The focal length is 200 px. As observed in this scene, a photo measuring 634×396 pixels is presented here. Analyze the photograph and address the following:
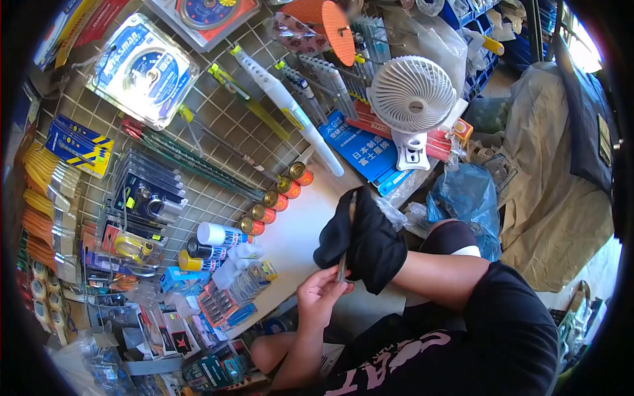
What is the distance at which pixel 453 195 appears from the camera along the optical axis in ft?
1.850

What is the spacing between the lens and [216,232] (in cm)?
50.8

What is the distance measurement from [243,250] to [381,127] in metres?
0.539

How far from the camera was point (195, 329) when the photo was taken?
57.2 cm

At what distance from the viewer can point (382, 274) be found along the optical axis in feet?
0.987

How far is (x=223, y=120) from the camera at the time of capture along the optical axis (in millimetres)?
403

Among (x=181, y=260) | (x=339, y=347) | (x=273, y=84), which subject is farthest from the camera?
(x=181, y=260)

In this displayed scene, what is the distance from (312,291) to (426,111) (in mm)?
413

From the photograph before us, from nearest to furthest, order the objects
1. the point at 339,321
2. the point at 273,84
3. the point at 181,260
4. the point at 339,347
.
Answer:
the point at 273,84 → the point at 339,347 → the point at 181,260 → the point at 339,321

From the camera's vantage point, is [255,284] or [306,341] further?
[255,284]

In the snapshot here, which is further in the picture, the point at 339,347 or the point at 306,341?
the point at 339,347

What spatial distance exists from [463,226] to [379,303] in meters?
0.611

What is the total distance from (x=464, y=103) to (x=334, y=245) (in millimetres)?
641

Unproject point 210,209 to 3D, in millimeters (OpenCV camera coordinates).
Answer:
(-326, 49, 557)

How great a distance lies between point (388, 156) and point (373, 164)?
0.166ft

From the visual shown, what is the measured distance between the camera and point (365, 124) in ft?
1.839

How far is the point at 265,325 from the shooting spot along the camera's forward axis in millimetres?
791

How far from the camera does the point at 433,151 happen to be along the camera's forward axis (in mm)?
465

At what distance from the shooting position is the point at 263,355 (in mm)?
378

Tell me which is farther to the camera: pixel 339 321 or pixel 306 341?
pixel 339 321

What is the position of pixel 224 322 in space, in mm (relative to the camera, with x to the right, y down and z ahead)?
(-349, 484, 590)

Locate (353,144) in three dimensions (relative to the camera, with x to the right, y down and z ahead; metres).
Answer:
(0.104, -0.143, 0.576)

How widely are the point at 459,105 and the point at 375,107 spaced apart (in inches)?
15.10
